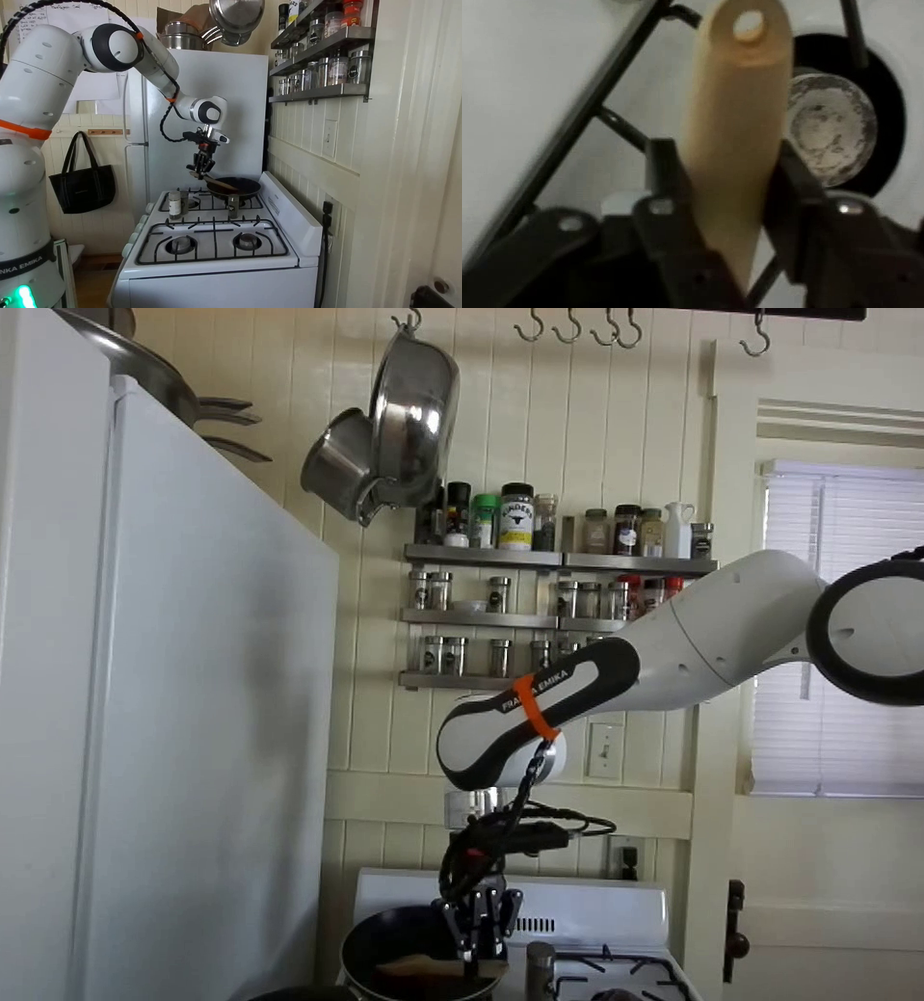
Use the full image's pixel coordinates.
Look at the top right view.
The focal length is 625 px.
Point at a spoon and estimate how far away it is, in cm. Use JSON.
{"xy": [741, 94], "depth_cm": 13.5}
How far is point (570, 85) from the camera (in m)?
0.30
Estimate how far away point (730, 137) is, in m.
0.14
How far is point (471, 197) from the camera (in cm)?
29.7
